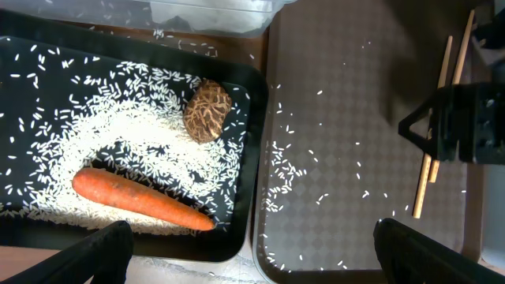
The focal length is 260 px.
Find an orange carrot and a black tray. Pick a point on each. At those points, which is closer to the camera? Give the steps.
Orange carrot: pixel (99, 185), depth ≈ 22.8 cm
Black tray: pixel (215, 245), depth ≈ 26.4 cm
Compare the depths: 22.8 < 26.4
Closer: orange carrot
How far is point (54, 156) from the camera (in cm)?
24.5
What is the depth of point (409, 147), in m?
0.32
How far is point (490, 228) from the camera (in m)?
0.33
